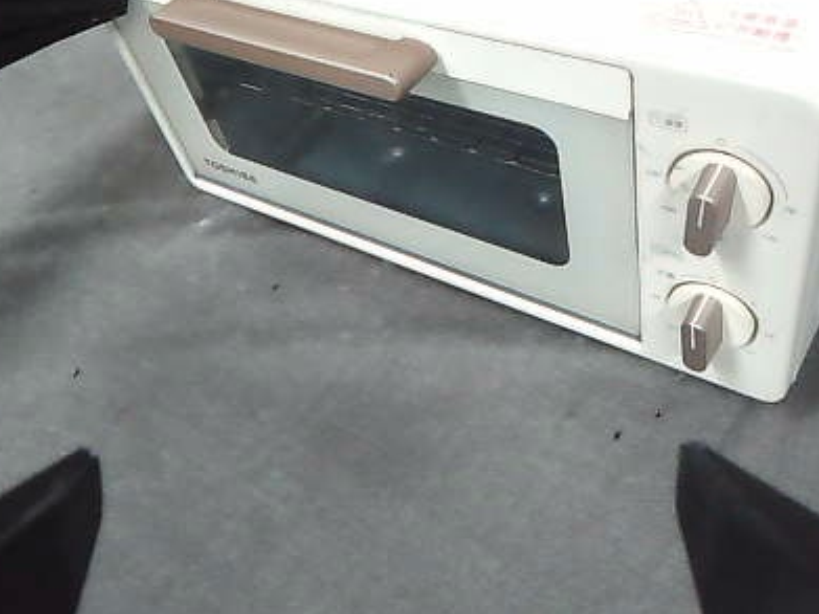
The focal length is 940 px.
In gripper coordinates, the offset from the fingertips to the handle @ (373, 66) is 0.6 cm to the left, 0.7 cm up and 26.0 cm forward.
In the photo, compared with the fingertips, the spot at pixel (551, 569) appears lower.
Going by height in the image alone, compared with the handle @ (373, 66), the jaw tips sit lower.
